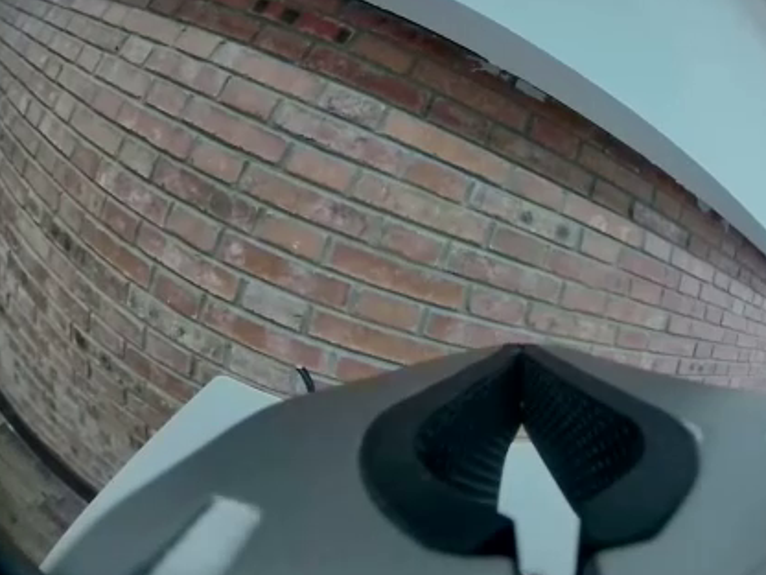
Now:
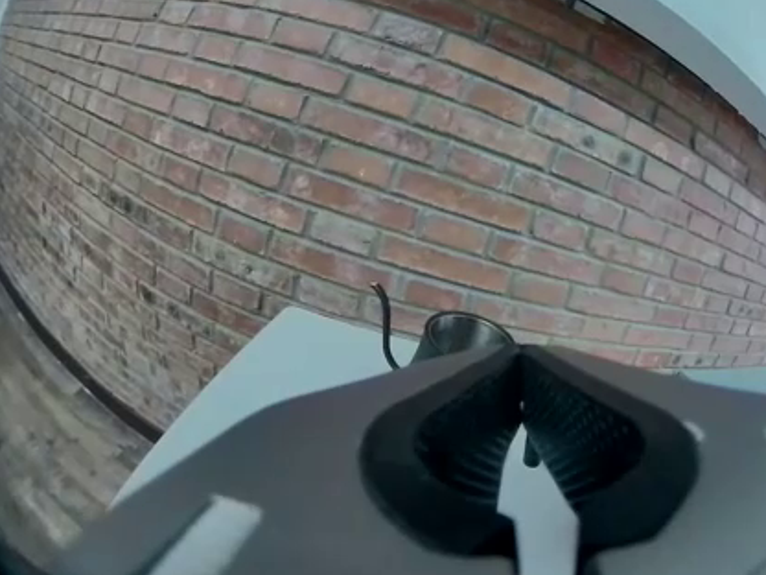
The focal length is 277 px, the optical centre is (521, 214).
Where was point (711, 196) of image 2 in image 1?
[652, 262]
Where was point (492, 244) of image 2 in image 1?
[427, 321]
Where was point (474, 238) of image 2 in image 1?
[408, 316]
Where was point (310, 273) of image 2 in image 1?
[241, 343]
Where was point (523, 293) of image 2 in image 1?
hidden
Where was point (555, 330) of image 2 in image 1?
hidden
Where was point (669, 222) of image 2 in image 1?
[610, 291]
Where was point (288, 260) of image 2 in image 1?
[219, 328]
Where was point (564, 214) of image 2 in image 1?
[501, 290]
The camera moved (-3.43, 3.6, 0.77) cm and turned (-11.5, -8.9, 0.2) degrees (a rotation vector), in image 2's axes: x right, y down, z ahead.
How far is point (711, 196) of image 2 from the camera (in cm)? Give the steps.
Same point in image 1: (652, 262)
Lens distortion: too large to triangulate
Depth ≈ 58.2 cm
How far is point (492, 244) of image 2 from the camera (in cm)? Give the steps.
Same point in image 1: (427, 321)
Lens distortion: too large to triangulate
Depth ≈ 46.8 cm
